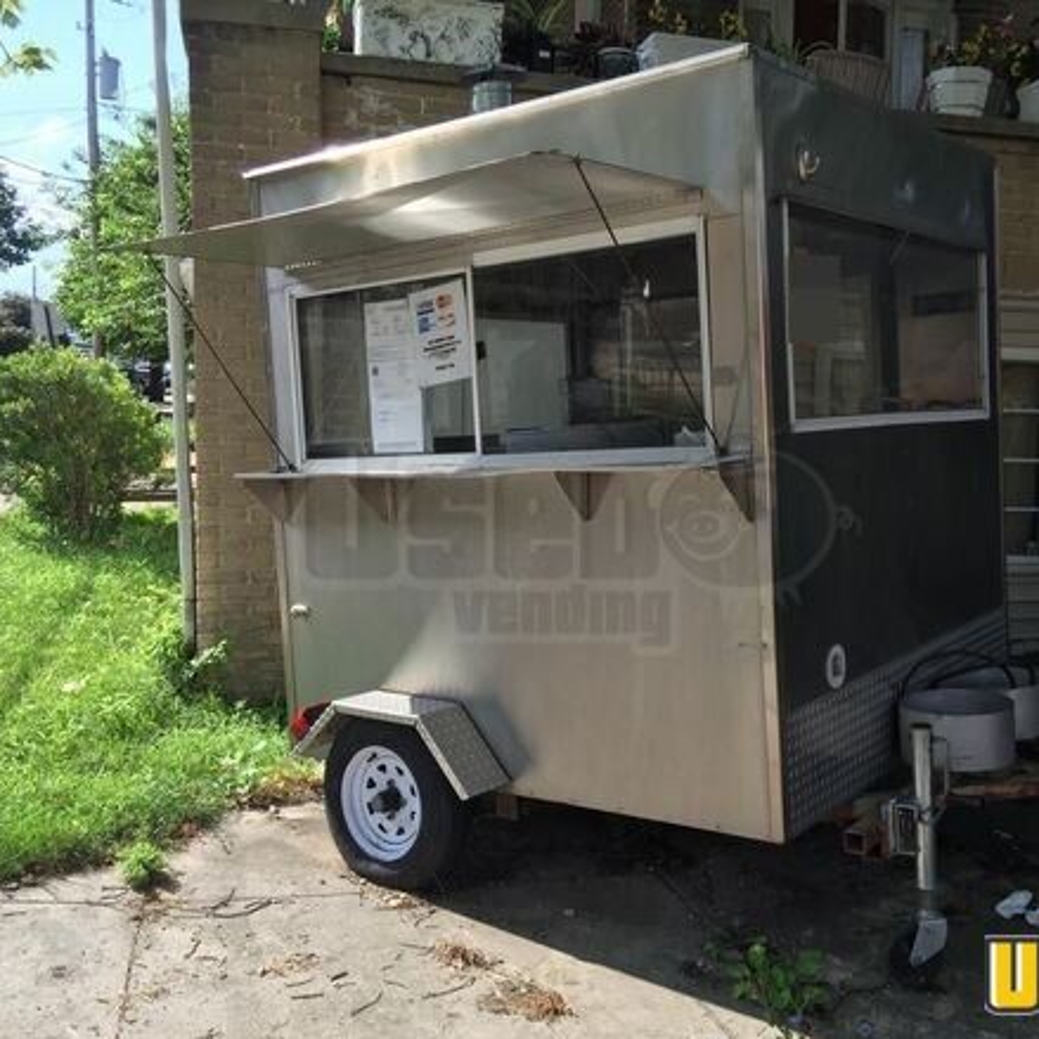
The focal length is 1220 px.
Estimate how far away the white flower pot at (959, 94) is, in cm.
677.7
